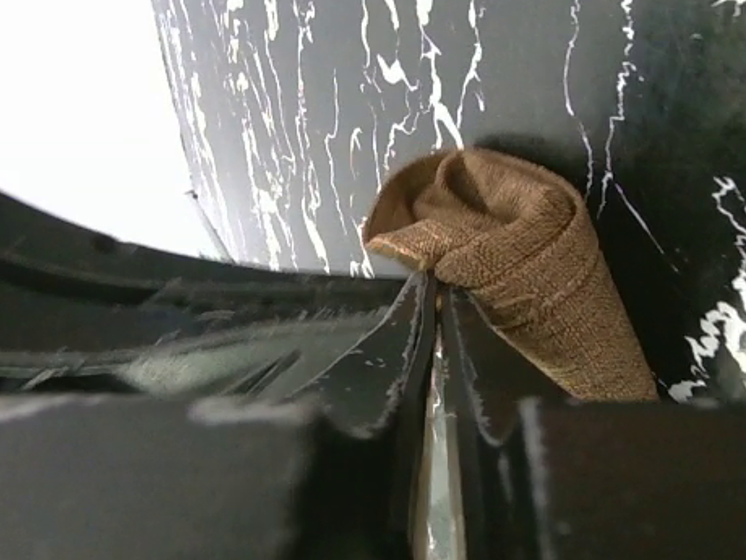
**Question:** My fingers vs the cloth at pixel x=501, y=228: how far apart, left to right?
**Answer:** Right: 0.6 in

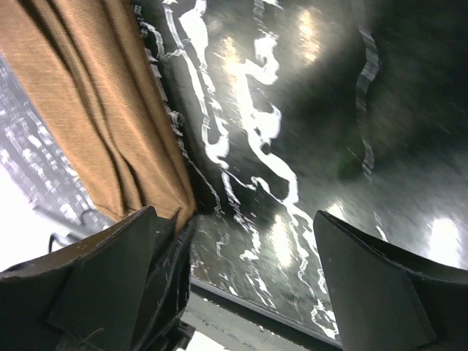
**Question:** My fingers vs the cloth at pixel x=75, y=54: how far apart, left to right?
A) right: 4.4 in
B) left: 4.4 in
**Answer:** B) left: 4.4 in

